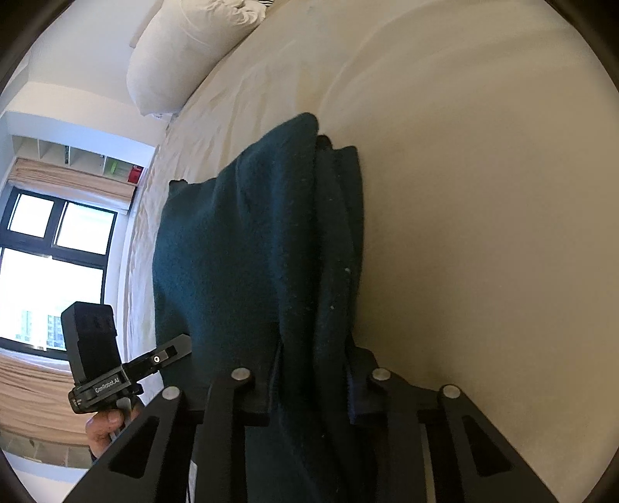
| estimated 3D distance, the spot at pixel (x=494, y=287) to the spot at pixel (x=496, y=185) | 4.5 centimeters. |
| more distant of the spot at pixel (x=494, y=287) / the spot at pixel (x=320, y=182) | The spot at pixel (x=320, y=182). |
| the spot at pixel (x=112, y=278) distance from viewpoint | 174.2 centimeters. |
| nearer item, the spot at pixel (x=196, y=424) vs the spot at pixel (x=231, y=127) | The spot at pixel (x=196, y=424). |
